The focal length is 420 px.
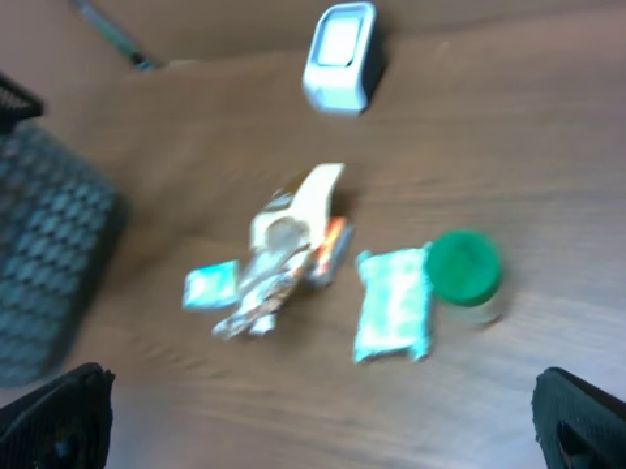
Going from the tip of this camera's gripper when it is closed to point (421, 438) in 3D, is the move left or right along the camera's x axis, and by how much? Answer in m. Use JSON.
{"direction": "right", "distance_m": 0.098}

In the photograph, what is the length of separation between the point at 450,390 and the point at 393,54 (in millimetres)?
481

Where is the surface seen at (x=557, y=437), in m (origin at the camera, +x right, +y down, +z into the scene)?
(0.051, 0.042, 0.085)

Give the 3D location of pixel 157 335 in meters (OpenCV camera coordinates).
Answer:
(-0.220, 0.143, 0.610)

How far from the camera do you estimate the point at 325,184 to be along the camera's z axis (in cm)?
48.7

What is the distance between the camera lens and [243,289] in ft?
1.777

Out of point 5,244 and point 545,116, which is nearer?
point 545,116

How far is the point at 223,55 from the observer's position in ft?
2.907

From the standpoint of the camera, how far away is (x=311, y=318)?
502 millimetres

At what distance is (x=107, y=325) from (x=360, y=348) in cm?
44.3

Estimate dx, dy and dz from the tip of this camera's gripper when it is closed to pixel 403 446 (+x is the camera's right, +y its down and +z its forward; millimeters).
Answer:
(81, 166, 300)

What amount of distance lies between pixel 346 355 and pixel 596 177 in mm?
318

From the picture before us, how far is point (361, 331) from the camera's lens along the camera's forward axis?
42.8 cm

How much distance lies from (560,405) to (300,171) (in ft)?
1.809

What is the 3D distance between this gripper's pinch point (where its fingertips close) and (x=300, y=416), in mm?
397

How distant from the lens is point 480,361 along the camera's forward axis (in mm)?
394

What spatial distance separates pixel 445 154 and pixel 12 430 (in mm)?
506

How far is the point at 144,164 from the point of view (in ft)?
2.701

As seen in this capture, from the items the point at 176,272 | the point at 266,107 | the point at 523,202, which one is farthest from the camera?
the point at 266,107

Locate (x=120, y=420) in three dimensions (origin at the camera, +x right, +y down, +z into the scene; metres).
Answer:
(-0.258, 0.249, 0.577)

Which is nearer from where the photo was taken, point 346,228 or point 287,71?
point 346,228

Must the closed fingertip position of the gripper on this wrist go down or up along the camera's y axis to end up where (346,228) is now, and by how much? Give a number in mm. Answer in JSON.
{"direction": "up", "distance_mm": 42}

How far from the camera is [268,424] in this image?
471 mm

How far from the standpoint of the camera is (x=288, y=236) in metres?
0.504

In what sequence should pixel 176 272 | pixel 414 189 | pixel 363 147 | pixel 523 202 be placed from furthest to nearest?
pixel 176 272 > pixel 363 147 > pixel 414 189 > pixel 523 202

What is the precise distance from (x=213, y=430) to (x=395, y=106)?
47.7 cm

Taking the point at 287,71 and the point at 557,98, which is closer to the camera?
the point at 557,98
